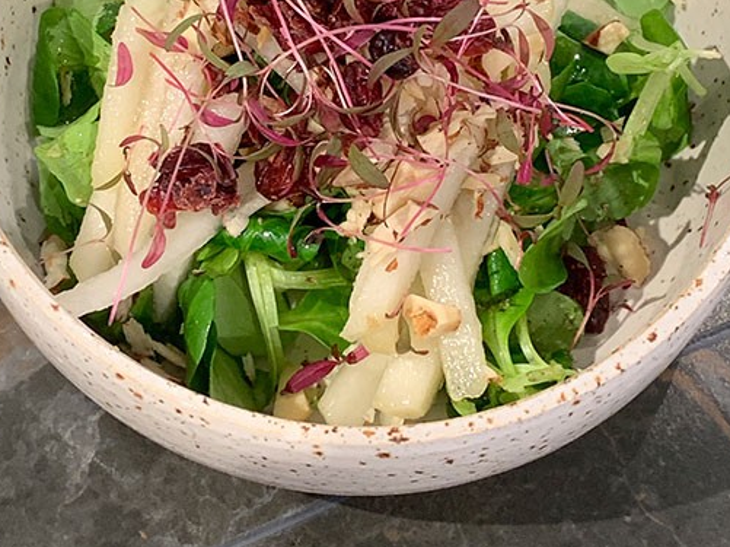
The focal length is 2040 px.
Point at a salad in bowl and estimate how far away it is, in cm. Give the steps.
Location: (353, 152)
Edge pixels: (38, 146), (685, 146)
Size in the image = 685 − 38 = 647 px
Actual size ≈ 12.8 cm
Depth = focal length × actual size / size in the image = 2040 × 12.8 / 647 = 40.4 cm
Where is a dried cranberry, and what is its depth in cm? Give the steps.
Location: (193, 181)
Edge pixels: (144, 200), (233, 168)
Size in the image = √((233 − 144)² + (200 − 168)²) = 95 px
Actual size ≈ 1.8 cm
Depth = focal length × actual size / size in the image = 2040 × 1.8 / 95 = 38.7 cm
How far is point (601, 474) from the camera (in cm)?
46.7
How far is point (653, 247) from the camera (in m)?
0.445
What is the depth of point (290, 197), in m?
0.396
